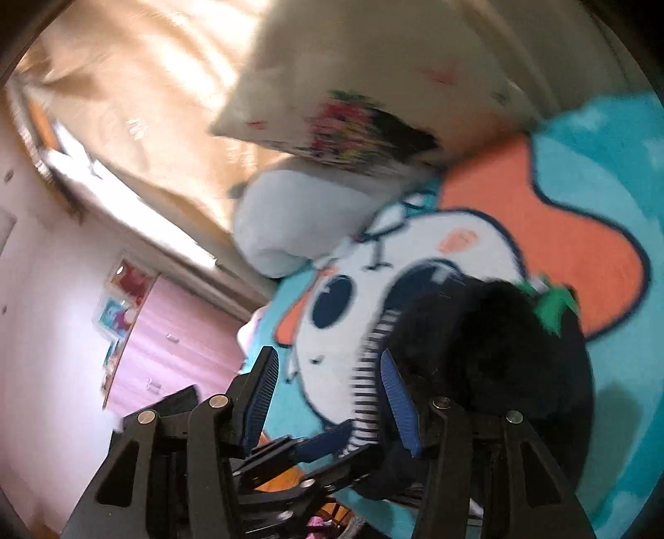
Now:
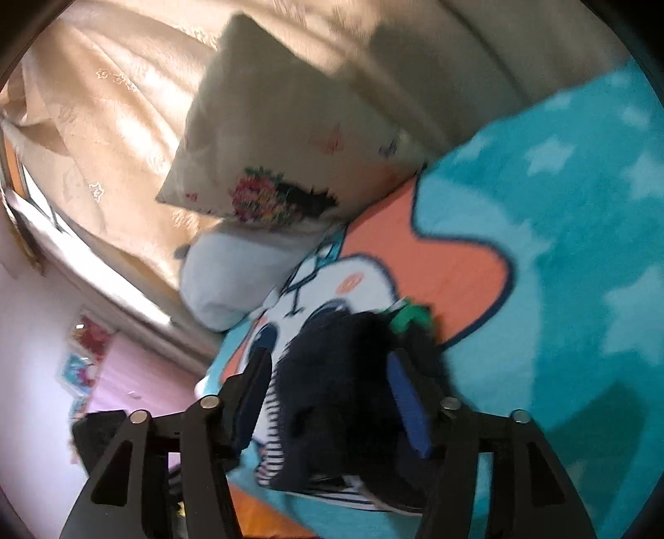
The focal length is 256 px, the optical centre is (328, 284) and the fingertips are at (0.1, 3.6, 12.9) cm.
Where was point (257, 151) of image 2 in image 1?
[351, 73]
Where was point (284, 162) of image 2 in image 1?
[383, 89]
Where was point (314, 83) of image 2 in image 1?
[427, 3]
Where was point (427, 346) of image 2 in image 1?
[575, 336]
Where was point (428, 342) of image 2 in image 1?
[578, 332]
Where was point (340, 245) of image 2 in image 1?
[437, 195]
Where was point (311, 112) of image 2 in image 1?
[422, 36]
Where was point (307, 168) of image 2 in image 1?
[410, 99]
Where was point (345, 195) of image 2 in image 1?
[448, 137]
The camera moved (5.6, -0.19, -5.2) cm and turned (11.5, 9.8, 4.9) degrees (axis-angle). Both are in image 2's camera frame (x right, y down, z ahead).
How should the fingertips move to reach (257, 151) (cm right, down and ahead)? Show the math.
Match in image 1: (351, 73)
Lens distortion: too large to triangulate
Depth ≈ 26.4 cm
Right of the camera ≈ -8.4 cm
Down from the camera ≈ -15.8 cm
Offset = (right, down, depth) - fingertips = (-8.4, -15.8, 26.4) - (0.1, 3.6, 12.9) = (-8.5, -19.4, 13.5) cm
Would the fingertips close on that exact spot? no
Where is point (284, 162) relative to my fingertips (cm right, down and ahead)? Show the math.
Match in image 1: (383, 89)
Lens distortion: too large to triangulate
Depth ≈ 28.0 cm
Right of the camera ≈ -5.3 cm
Down from the camera ≈ -14.8 cm
Offset = (right, down, depth) - fingertips = (-5.3, -14.8, 28.0) - (0.1, 3.6, 12.9) = (-5.4, -18.4, 15.1) cm
Would the fingertips close on that exact spot? no
